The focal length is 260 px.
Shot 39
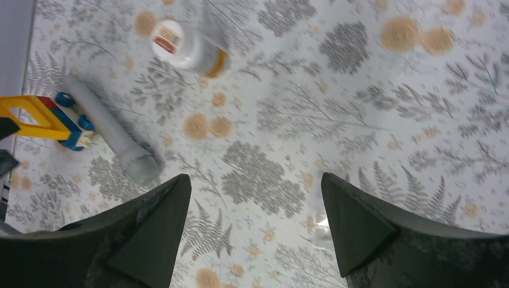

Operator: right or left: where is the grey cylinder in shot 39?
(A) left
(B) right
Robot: A
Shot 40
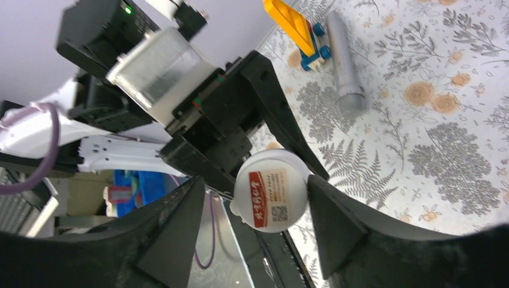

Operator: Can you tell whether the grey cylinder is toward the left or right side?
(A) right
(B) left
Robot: A
